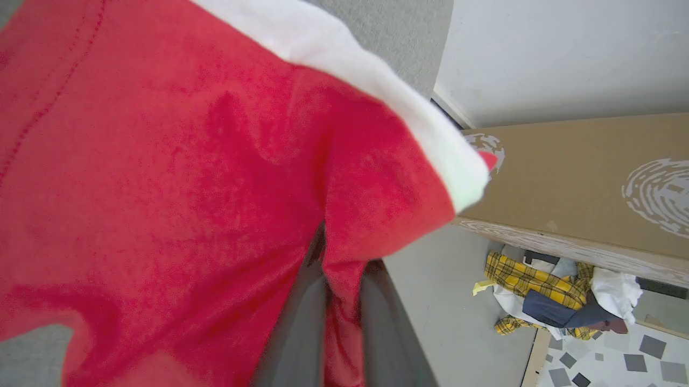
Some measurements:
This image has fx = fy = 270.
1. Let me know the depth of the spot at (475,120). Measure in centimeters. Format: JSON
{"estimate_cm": 58.6}
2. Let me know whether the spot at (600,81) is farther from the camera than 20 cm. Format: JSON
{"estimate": true}
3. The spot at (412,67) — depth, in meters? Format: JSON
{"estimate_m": 0.229}
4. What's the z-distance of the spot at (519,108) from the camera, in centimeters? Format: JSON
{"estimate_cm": 50.9}
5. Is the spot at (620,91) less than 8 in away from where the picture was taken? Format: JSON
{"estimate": false}
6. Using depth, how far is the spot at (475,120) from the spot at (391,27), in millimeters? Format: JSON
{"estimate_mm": 454}
